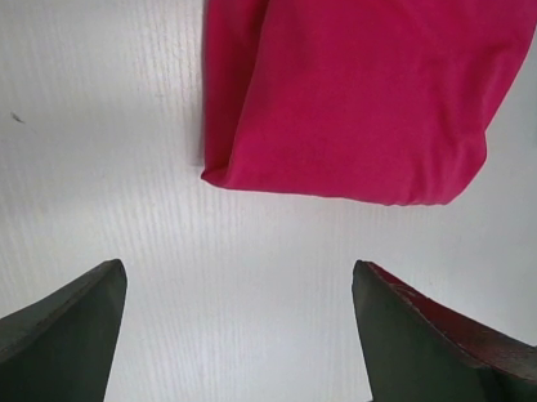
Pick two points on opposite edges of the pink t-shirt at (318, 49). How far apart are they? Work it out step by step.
Physical size ≈ 18.5 cm
Edge pixels: (203, 48), (527, 51)
Apparent size = sqrt((527 - 203)^2 + (51 - 48)^2) = 324 px
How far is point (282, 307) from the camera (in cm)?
36.0
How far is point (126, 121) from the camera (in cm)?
27.8
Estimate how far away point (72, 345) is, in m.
0.106
